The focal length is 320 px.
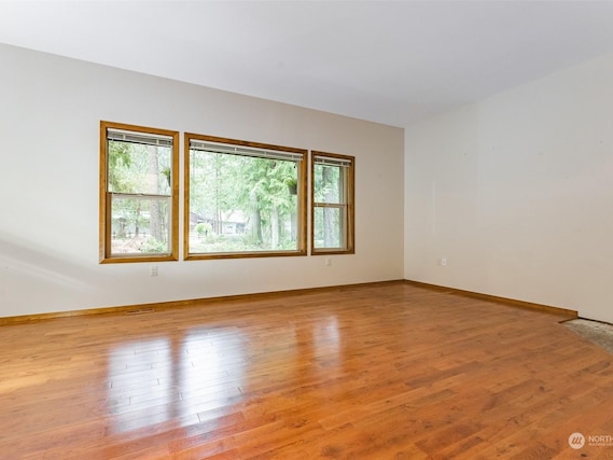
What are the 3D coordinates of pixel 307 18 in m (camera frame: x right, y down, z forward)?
(0.01, -1.81, 2.76)

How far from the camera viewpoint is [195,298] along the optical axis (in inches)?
162

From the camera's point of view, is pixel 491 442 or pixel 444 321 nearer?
pixel 491 442

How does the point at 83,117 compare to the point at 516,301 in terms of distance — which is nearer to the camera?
the point at 83,117

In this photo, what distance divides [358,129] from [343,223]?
1.60m

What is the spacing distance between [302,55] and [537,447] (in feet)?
11.7

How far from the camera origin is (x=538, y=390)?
1.94m

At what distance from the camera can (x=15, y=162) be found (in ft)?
10.7

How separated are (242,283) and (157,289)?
3.53 ft

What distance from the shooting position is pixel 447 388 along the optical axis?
6.44 ft

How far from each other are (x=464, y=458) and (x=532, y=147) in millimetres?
3956

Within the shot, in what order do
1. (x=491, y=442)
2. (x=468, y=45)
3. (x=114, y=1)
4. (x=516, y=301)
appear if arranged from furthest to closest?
1. (x=516, y=301)
2. (x=468, y=45)
3. (x=114, y=1)
4. (x=491, y=442)

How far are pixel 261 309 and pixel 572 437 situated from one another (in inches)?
116

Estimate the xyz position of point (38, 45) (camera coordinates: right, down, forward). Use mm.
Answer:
(-2723, -1869, 3243)

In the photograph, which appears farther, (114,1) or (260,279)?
(260,279)

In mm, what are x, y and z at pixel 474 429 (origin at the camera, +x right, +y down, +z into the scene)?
(813, 965, 1564)

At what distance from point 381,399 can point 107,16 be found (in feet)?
12.0

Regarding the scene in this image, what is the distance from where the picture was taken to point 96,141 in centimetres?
358

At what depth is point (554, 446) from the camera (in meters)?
1.44

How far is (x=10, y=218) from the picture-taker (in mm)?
3217

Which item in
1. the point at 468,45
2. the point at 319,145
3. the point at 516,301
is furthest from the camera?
the point at 319,145

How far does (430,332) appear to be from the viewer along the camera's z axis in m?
3.02

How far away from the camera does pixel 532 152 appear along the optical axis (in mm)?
4024
